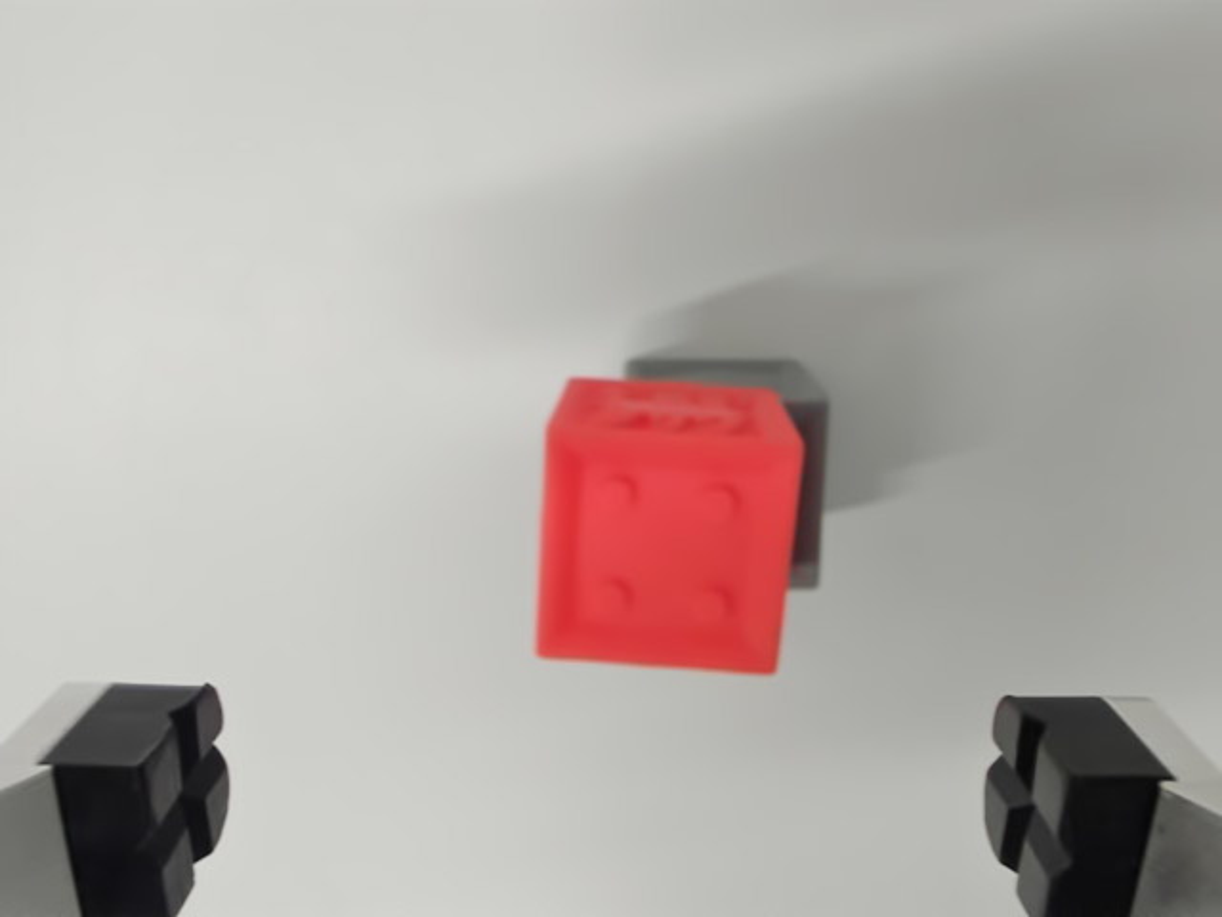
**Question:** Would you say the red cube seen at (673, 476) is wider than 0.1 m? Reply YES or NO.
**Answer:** NO

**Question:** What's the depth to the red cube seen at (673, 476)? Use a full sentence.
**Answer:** The red cube seen at (673, 476) lies at roughly 0.204 m from the camera.

